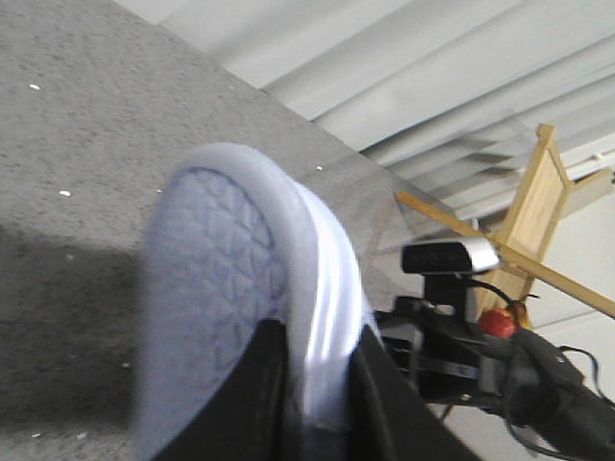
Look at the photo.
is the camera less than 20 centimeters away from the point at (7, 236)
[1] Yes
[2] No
[2] No
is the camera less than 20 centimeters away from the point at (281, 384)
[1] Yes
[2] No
[1] Yes
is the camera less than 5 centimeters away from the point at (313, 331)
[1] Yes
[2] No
[2] No
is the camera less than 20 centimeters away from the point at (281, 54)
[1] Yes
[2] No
[2] No
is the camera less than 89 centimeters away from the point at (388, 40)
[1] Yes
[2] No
[1] Yes
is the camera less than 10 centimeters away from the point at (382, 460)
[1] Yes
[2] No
[1] Yes
